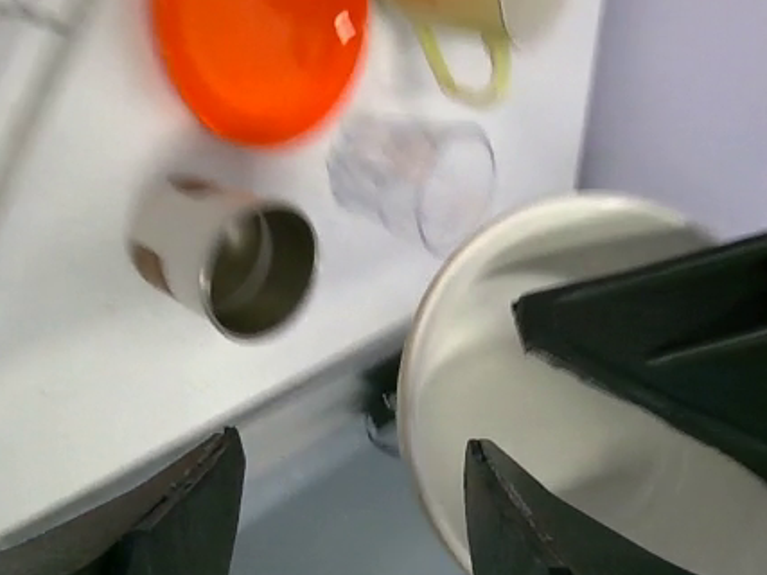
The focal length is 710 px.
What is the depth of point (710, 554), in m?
0.200
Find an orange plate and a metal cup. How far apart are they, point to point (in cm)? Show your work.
Orange plate: pixel (257, 9), depth ≈ 39.6 cm
Metal cup: pixel (248, 270), depth ≈ 42.0 cm
Gap across the image ≈ 14.5 cm
Depth gap = 42.0 - 39.6 = 2.4 cm
Straight-line distance = sqrt(gap across the image^2 + depth gap^2) = sqrt(14.5^2 + 2.4^2) = 14.7 cm
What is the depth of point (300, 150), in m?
0.465
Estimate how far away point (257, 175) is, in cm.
44.7
